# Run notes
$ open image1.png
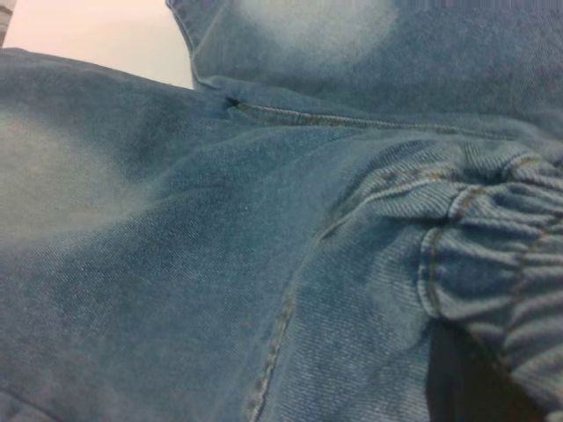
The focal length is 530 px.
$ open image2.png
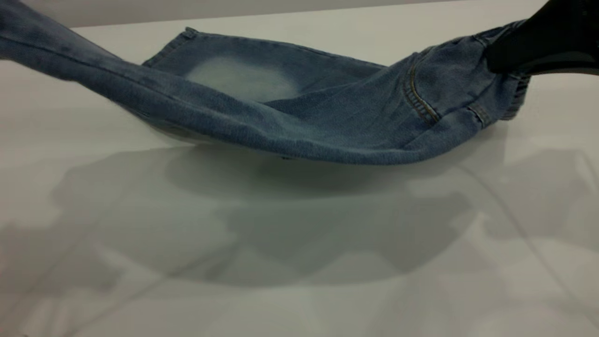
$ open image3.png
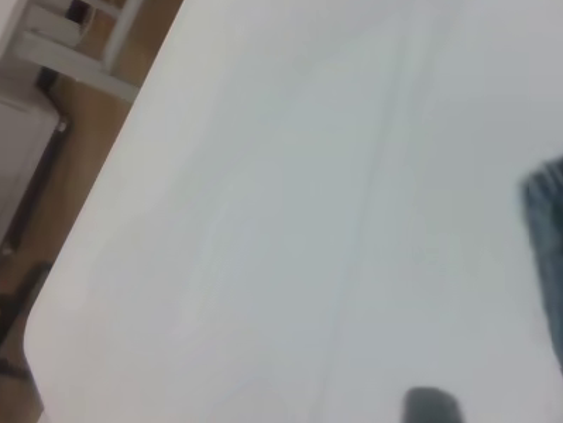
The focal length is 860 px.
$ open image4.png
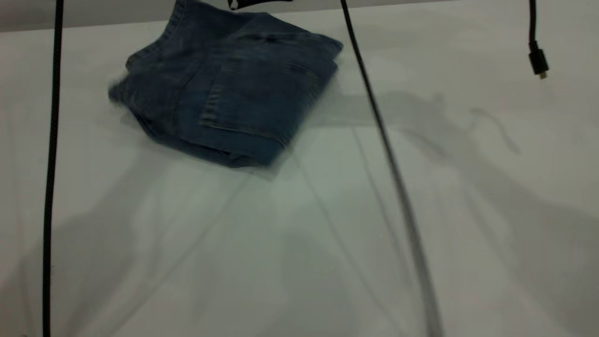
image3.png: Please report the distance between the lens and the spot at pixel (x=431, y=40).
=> 17.5 in.
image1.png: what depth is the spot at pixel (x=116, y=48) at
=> 22.9 in.
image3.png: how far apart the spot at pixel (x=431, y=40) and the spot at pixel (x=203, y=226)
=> 8.3 in.
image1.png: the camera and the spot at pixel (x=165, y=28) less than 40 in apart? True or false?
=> True.
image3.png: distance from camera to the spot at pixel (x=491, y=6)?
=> 16.3 in.
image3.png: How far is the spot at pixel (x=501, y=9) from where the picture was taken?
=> 16.1 in.
